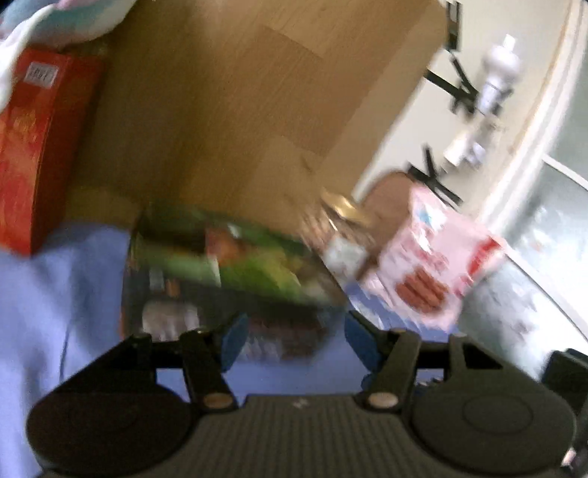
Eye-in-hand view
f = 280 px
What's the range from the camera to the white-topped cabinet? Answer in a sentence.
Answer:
The camera can't see the white-topped cabinet from here.
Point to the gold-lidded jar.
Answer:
(342, 226)
